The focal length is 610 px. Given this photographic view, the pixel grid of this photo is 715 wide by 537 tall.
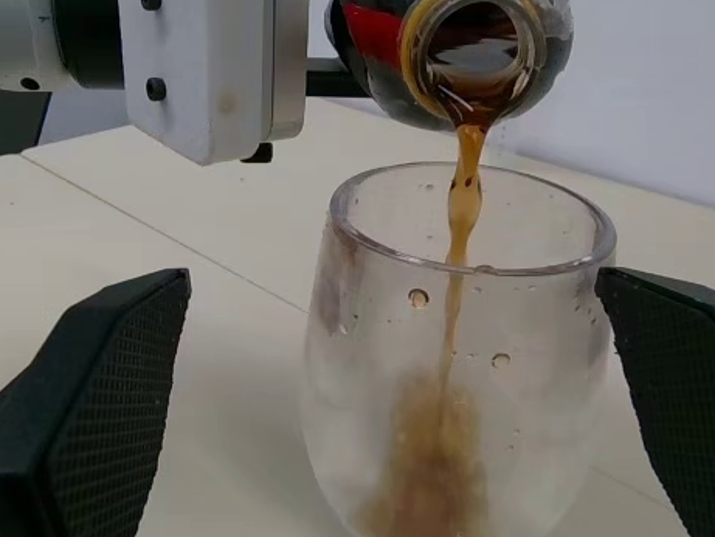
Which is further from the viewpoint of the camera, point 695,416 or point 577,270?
point 577,270

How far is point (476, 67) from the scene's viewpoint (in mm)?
124

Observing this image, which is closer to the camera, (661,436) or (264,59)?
(661,436)

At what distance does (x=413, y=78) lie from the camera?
0.129m

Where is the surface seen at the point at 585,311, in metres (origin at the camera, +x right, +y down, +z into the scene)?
(0.045, 0.008, 0.122)

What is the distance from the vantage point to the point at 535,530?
15.2cm

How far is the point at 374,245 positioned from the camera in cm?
12.1

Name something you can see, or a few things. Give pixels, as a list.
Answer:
- wine glass (456, 371)
- bottle (456, 33)

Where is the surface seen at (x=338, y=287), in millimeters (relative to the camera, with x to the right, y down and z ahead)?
(-4, 4, 134)

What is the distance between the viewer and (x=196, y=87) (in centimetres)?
12.7

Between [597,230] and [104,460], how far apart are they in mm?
97

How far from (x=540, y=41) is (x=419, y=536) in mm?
115

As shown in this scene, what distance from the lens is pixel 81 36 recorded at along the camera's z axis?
16.5cm

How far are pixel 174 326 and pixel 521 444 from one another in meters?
0.083

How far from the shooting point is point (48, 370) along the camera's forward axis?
6.5 centimetres

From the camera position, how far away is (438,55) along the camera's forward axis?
0.411 feet

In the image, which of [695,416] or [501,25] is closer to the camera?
[695,416]
